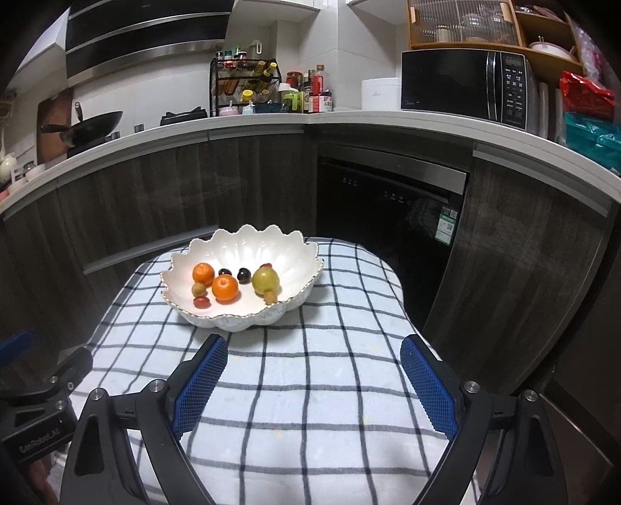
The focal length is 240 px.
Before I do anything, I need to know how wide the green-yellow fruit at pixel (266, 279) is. The span of the green-yellow fruit at pixel (266, 279) from edge to edge is 1.8 in.
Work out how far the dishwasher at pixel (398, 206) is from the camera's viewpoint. Seen from the camera, the dishwasher at pixel (398, 206) lies at a depth of 23.9 in.
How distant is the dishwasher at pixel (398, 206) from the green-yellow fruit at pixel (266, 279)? Measured point to point, the green-yellow fruit at pixel (266, 279) and the dishwasher at pixel (398, 206) are 16.5 in apart.
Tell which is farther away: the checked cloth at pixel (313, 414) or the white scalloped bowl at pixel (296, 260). Between the checked cloth at pixel (313, 414) and the white scalloped bowl at pixel (296, 260), the object deeper in the scene is the white scalloped bowl.
